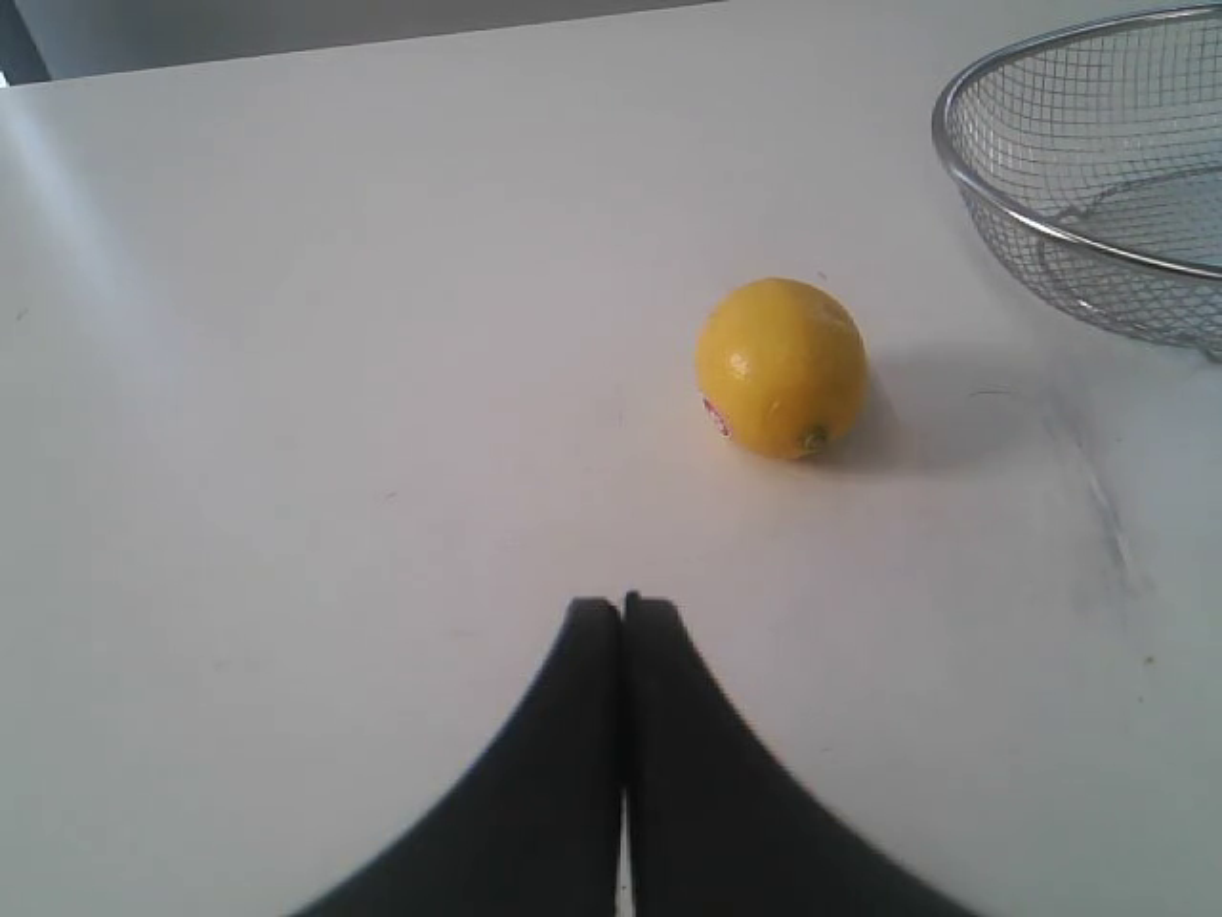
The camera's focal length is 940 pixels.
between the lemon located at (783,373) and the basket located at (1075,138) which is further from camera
basket
